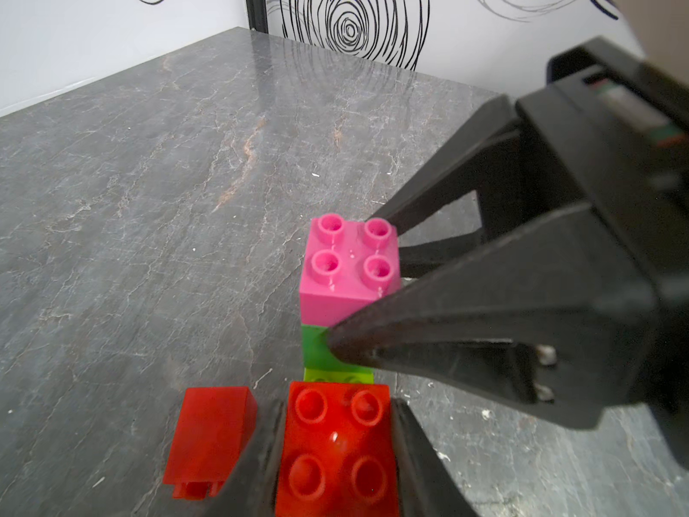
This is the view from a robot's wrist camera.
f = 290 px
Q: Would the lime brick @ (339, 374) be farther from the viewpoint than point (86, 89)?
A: nope
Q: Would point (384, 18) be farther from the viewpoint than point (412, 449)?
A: yep
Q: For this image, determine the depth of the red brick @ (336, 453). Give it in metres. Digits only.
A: 0.080
